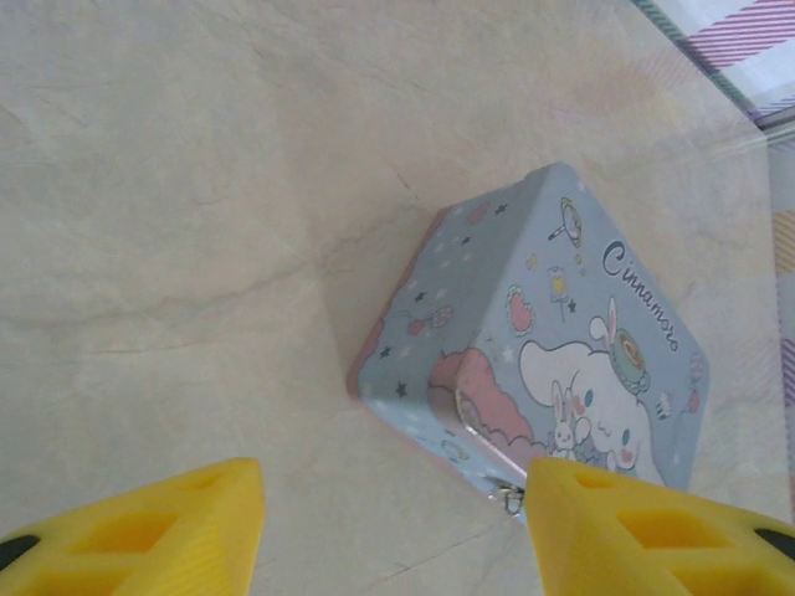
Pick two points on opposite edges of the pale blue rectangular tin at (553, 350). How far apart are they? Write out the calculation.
Real size ≈ 18.7 cm
Edges: (418, 249), (695, 457)
Apparent size = √((695 - 418)² + (457 - 249)²) = 346 px
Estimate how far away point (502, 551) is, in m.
0.27
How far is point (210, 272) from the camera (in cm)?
19.3
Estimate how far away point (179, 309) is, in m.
0.18
